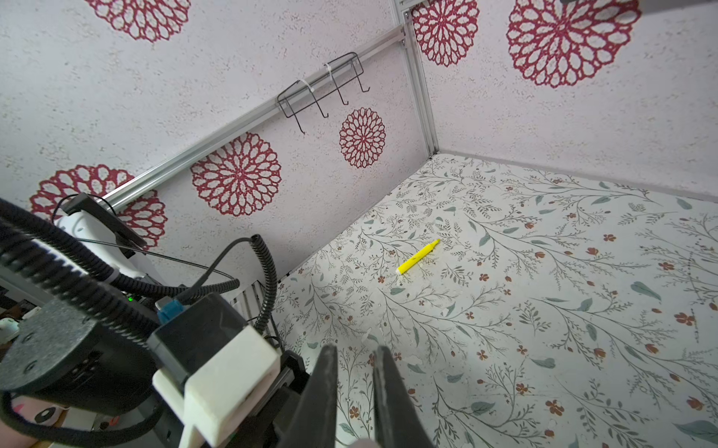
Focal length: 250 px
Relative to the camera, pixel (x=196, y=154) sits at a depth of 0.554 meters.
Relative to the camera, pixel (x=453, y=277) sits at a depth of 0.497 meters.
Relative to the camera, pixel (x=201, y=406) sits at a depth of 0.090 meters.
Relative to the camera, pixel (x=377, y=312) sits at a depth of 0.507 meters.
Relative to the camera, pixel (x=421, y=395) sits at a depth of 0.374 meters.
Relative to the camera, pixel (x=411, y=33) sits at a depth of 0.729 meters.
